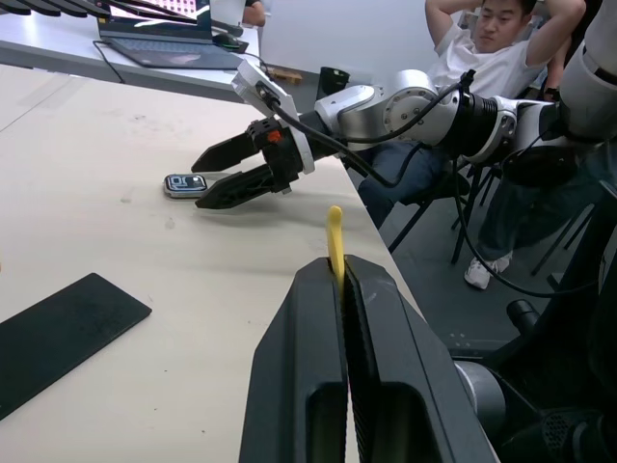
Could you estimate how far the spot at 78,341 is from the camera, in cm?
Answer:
22.3 centimetres.
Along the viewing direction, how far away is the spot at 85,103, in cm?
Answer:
53.6 centimetres.
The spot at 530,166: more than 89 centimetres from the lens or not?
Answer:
No.
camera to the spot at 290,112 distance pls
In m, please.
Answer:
0.349 metres.
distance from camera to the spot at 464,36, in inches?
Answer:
47.0 inches.
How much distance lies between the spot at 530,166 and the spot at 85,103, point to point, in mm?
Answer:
575 millimetres.
